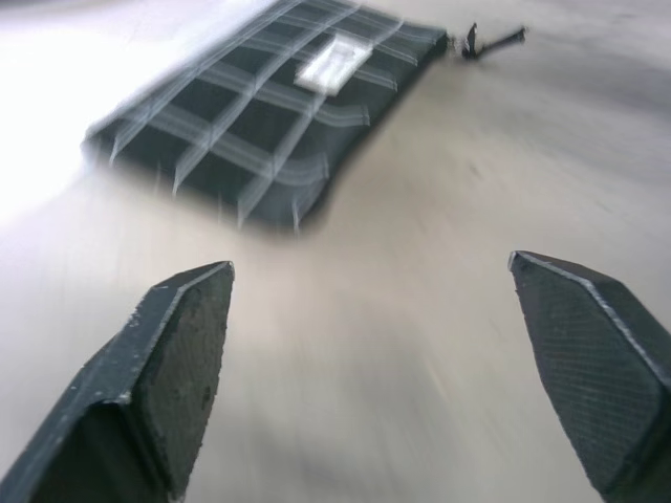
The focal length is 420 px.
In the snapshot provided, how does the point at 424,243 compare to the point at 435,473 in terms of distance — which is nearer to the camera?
the point at 435,473

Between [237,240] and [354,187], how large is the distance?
0.057 meters

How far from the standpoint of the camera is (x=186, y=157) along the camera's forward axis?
0.174 m

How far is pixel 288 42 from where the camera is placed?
0.239 m

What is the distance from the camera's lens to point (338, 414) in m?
0.119

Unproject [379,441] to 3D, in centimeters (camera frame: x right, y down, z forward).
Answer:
(1.2, 5.2, 11.5)

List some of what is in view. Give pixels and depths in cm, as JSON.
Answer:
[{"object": "pouch", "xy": [263, 116], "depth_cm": 19.2}]

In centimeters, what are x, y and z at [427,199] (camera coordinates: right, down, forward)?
(3.9, -2.3, 17.8)

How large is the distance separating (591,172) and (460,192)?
0.241 ft

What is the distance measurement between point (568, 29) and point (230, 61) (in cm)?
24.8

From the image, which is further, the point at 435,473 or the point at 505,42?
the point at 505,42

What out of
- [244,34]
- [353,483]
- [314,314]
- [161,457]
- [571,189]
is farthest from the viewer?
[244,34]

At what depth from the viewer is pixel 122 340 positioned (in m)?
0.063

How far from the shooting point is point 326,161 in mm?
178

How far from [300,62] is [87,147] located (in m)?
0.116

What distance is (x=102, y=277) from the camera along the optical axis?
0.467ft

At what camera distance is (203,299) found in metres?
0.081

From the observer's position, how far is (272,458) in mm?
108
